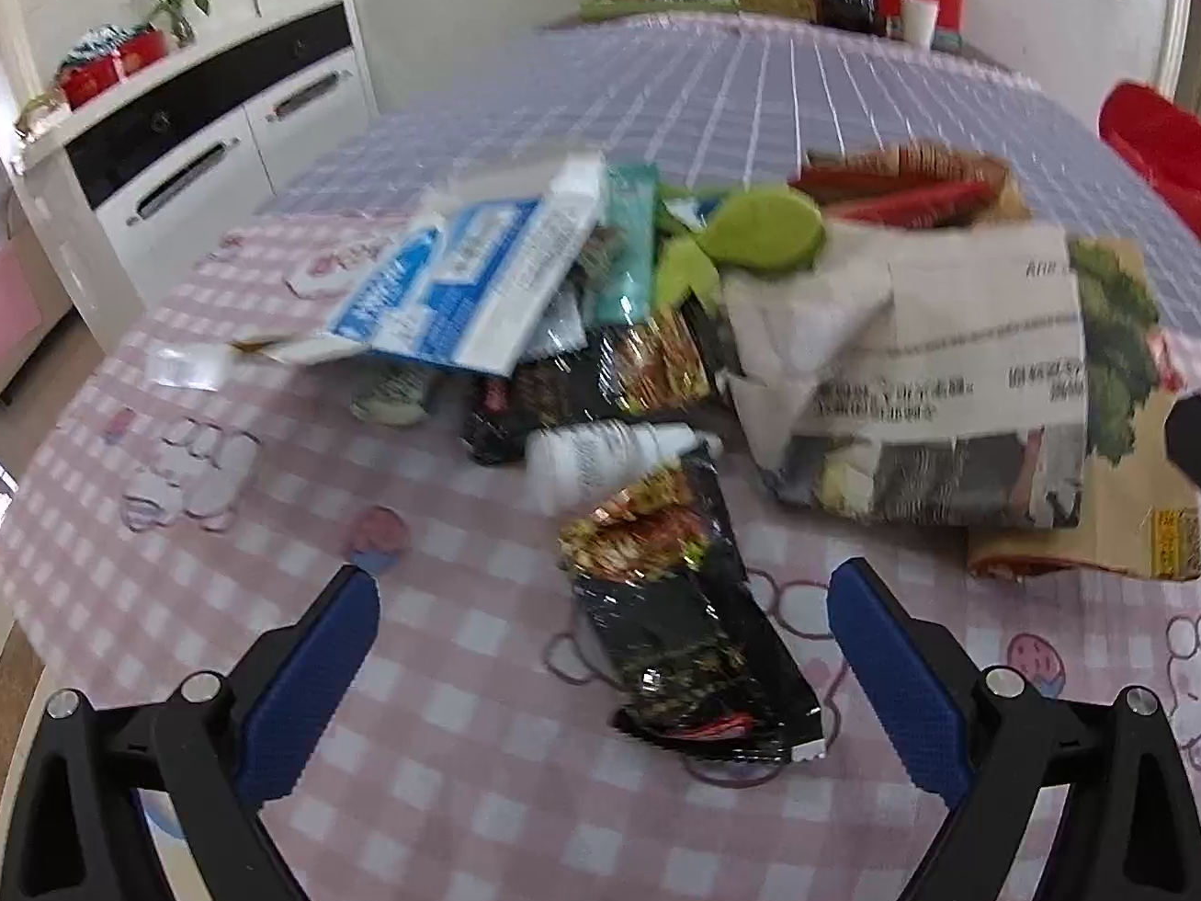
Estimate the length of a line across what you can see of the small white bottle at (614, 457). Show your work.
True size ≈ 5.9 cm
Edges: (527, 478), (713, 435)
Size in the image = √((713 − 527)² + (478 − 435)²) = 191 px
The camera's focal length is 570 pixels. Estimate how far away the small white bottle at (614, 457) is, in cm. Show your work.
Distance from the camera = focal length × true size / size in the image = 570 × 5.9 / 191 = 17.6 cm
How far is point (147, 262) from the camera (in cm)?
79.2
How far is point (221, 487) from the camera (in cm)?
18.9
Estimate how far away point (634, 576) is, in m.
0.14
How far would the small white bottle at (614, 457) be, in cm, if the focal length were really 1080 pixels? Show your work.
Distance from the camera = focal length × true size / size in the image = 1080 × 5.9 / 191 = 33.4 cm
